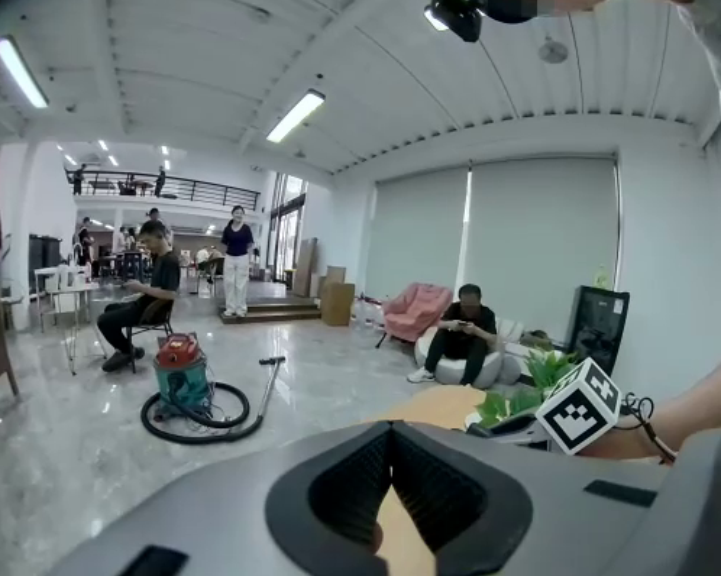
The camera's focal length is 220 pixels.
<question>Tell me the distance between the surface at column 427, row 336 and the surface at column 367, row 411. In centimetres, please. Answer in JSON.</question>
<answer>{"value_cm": 116.7}</answer>
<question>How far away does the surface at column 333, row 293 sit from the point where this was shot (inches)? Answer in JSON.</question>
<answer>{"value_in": 140.4}</answer>
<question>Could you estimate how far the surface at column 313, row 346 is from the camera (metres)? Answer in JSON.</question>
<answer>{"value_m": 2.497}</answer>
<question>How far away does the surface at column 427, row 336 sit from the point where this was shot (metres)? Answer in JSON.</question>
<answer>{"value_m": 2.214}</answer>
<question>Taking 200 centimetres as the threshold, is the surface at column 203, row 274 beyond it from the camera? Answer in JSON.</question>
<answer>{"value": true}</answer>
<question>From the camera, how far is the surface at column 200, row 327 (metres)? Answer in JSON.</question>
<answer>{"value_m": 2.636}</answer>
